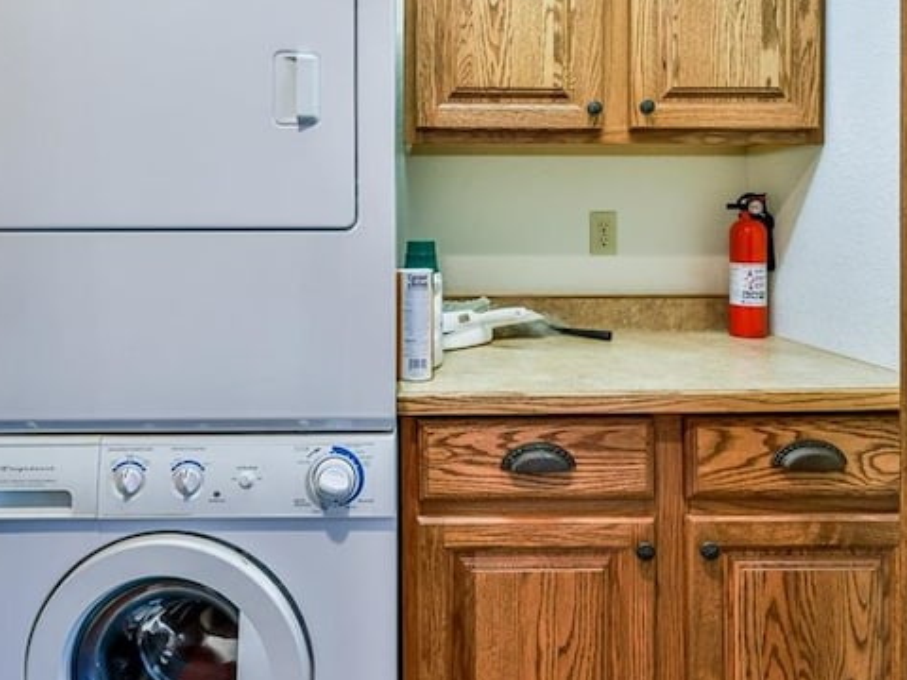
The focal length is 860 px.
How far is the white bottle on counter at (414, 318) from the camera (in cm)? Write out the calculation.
Endpoints: (415, 269), (417, 383)
Physical size ≈ 21.9 cm
Apparent size = √((417 - 415)² + (383 - 269)²) = 114 px
Depth = focal length × physical size / apparent size = 860 × 21.9 / 114 = 165.2 cm
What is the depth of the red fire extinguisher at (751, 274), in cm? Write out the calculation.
Endpoints: (751, 192), (751, 339)
Physical size ≈ 36.7 cm
Apparent size = 339 - 192 = 147 px
Depth = focal length × physical size / apparent size = 860 × 36.7 / 147 = 214.7 cm
